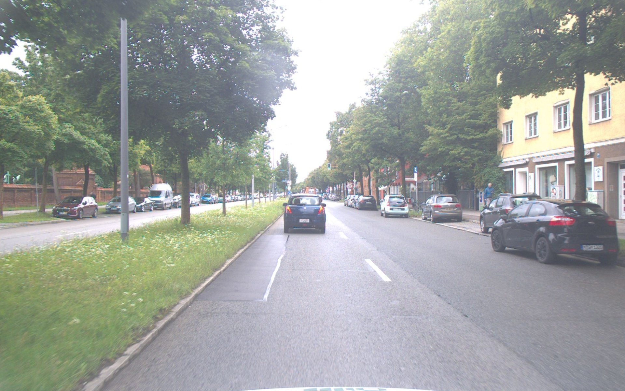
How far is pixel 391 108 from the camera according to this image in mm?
42775

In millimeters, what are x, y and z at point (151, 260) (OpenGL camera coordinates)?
(-2807, -1089, -8869)

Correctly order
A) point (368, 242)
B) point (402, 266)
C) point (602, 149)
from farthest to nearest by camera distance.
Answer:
point (602, 149) > point (368, 242) > point (402, 266)

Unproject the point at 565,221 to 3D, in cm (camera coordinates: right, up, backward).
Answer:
(563, -63, -1192)

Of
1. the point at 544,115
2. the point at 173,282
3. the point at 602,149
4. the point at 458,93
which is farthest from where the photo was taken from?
the point at 458,93

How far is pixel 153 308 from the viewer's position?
235 inches

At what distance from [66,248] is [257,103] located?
8.60 meters

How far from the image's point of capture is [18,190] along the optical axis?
4894 cm

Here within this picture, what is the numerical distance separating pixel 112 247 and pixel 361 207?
4308 cm

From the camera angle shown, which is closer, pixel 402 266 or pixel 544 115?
pixel 402 266

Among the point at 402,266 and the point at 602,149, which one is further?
the point at 602,149

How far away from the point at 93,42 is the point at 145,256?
346 centimetres

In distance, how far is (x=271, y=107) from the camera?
1865 cm

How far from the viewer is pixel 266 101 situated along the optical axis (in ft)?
53.5

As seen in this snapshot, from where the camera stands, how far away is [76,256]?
31.8ft

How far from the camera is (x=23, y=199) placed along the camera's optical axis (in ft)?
163

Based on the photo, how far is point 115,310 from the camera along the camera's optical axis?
5720 mm

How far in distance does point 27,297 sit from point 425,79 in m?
39.8

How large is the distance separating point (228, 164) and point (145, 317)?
74.3 ft

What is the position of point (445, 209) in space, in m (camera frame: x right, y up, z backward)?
(7.21, -0.90, -29.74)

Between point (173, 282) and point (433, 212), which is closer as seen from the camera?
point (173, 282)

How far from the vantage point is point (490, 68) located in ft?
51.7

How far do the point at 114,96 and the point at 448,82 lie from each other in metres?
29.9
